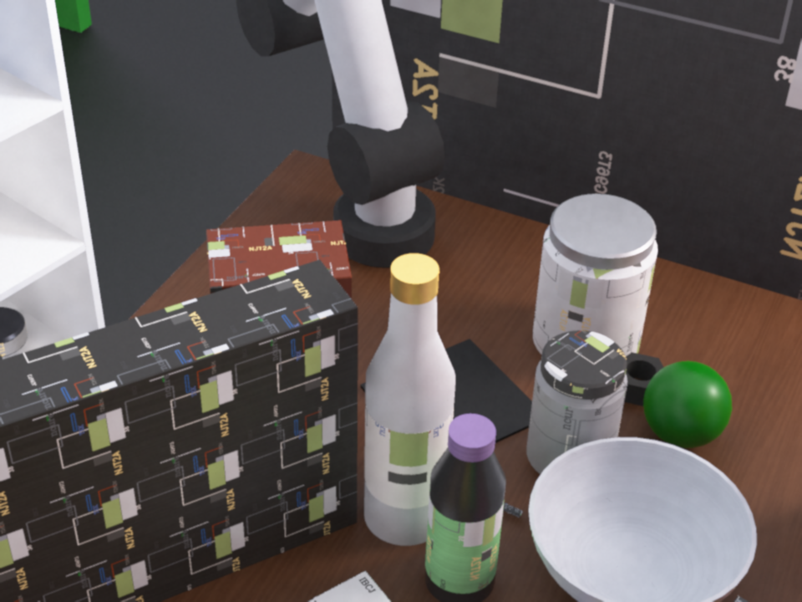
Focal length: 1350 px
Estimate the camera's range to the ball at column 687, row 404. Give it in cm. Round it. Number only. 101
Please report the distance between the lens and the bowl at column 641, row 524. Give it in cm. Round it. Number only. 98
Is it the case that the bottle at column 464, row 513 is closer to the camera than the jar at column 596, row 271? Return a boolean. True
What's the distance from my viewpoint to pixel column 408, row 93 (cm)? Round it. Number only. 138
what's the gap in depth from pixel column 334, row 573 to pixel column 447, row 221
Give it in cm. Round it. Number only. 32
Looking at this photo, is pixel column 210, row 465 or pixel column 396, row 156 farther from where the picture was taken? pixel column 396, row 156
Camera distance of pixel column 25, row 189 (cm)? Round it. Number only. 191
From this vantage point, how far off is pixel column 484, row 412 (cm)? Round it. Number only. 107
